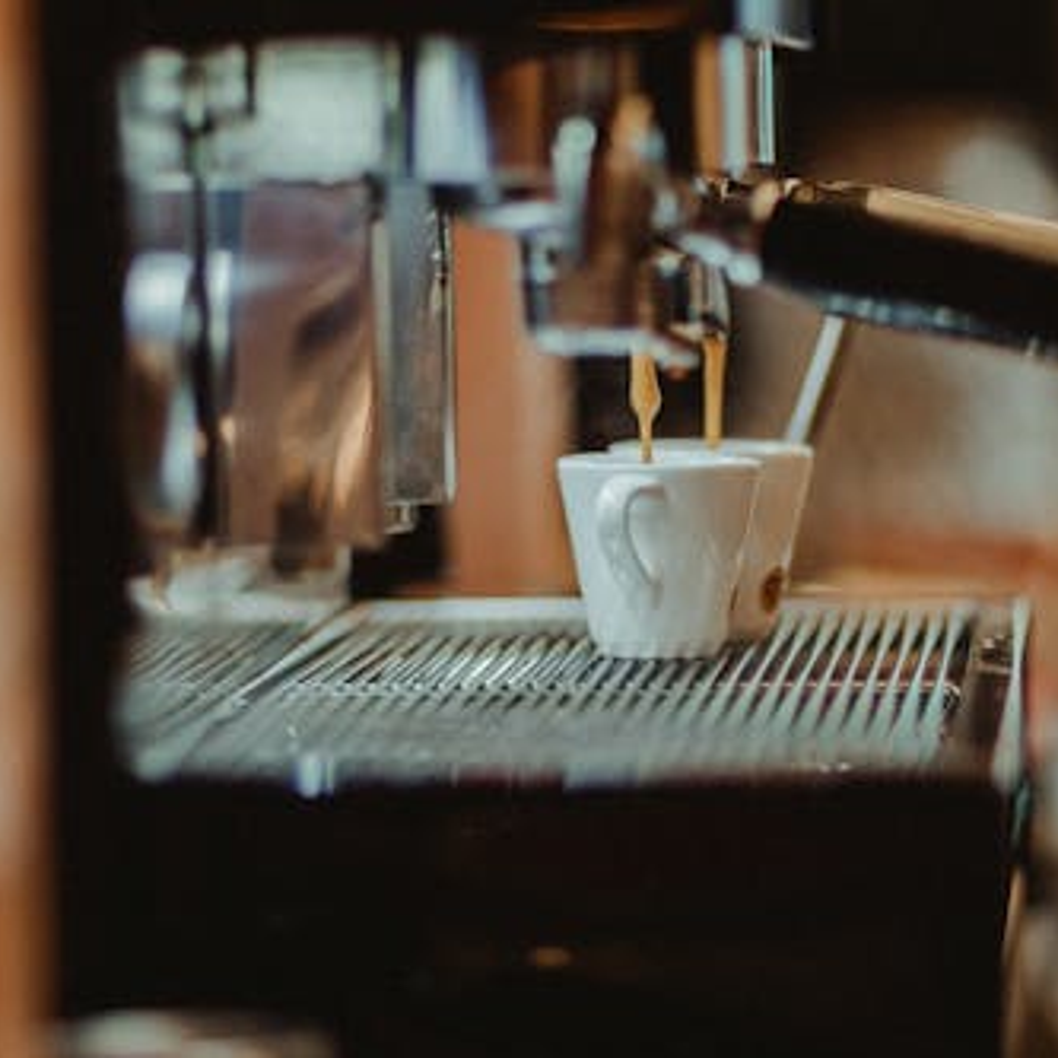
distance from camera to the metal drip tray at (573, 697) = 92.5 cm
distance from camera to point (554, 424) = 118.4 cm
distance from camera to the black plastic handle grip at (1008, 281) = 88.3 cm
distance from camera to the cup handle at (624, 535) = 98.4 cm
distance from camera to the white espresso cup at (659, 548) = 98.6 cm
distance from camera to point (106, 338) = 85.9 cm
